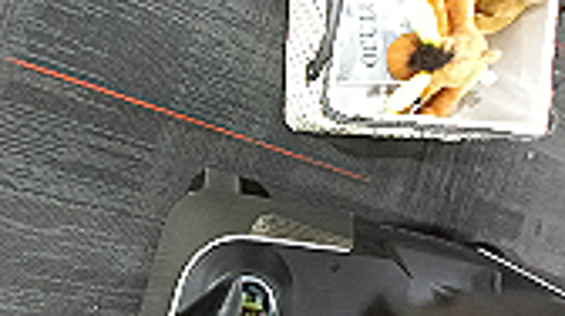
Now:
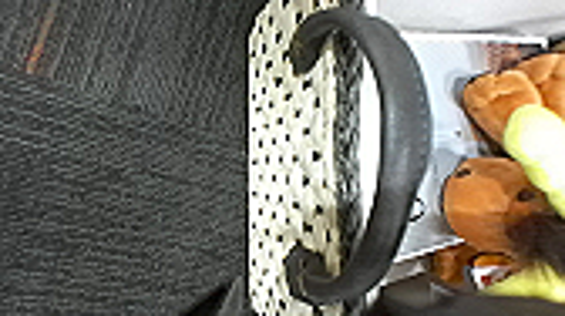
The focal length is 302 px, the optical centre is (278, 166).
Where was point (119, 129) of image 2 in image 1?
[222, 19]
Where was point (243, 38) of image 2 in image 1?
out of view
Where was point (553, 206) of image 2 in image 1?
[423, 42]
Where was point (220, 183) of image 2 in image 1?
[271, 55]
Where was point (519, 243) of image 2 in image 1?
[412, 65]
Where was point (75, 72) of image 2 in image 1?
out of view
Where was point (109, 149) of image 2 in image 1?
[217, 29]
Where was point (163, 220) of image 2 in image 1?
[241, 70]
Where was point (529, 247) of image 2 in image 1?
[414, 64]
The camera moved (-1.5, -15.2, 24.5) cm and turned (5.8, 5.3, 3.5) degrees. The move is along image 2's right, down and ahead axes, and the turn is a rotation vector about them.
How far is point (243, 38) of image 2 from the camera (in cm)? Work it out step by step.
Match in image 1: out of view, so can't triangulate
Depth ≈ 29.7 cm
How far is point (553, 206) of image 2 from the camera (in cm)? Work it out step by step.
Match in image 1: (423, 42)
Lens distortion: small
With the camera's turn undone = (423, 42) rotated by (-5.8, -5.3, -3.5) degrees = (379, 73)
Parallax in x = 379 − 553 = -174 px
Pixels from centre = 379 − 278 = 101 px
Depth = (focal length × move right − pixels from centre × move ahead) / parallax = (302 × (-1.5) − 101 × 24.5) / (-174) = (-453 − 2474.5) / (-174) = -2927.5 / (-174) = 16.8 cm
